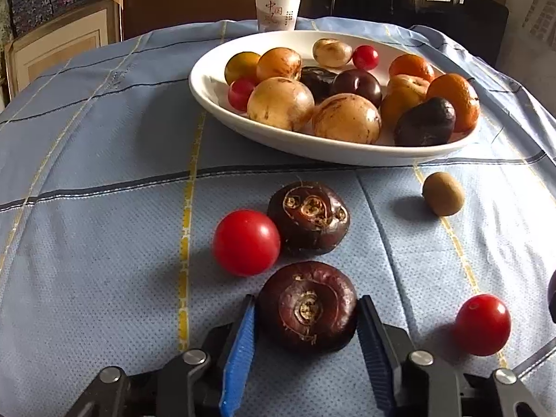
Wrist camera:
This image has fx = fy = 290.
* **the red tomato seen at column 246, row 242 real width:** 0.030 meters
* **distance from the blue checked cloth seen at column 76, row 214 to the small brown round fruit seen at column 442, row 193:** 0.237 meters
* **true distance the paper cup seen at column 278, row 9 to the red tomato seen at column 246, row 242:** 0.373 meters
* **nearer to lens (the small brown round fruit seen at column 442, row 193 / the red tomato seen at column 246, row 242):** The red tomato
